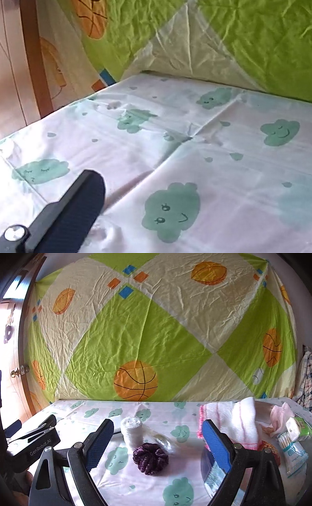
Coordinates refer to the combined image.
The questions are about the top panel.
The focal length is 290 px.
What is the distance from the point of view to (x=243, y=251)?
0.188 m

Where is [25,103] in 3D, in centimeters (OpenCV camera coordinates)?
(-36.8, -5.1, 72.9)

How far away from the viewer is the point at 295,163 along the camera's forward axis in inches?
10.40

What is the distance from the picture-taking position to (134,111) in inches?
15.64

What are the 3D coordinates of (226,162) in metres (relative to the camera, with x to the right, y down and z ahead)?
(0.071, 0.038, 0.279)

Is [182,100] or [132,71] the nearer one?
[182,100]

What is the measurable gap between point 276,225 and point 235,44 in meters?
0.254

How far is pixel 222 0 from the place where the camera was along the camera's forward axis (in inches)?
13.40

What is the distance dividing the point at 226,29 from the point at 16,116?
71.3 cm

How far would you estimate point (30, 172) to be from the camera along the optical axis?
0.290 m

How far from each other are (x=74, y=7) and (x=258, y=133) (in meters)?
0.452

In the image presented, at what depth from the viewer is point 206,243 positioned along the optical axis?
0.200m

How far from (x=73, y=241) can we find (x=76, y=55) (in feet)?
2.042

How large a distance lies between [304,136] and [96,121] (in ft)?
0.882

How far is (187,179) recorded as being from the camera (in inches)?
10.44

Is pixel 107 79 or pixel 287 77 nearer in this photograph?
pixel 287 77

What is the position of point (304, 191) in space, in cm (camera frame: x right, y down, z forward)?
(13.1, 6.3, 22.8)

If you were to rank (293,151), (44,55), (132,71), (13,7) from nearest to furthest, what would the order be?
(293,151), (132,71), (13,7), (44,55)

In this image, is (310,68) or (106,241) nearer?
(106,241)

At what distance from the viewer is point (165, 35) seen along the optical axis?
0.431m

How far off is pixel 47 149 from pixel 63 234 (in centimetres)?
26.2

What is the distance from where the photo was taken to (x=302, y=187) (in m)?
0.232

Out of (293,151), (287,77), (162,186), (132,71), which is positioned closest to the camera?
(162,186)
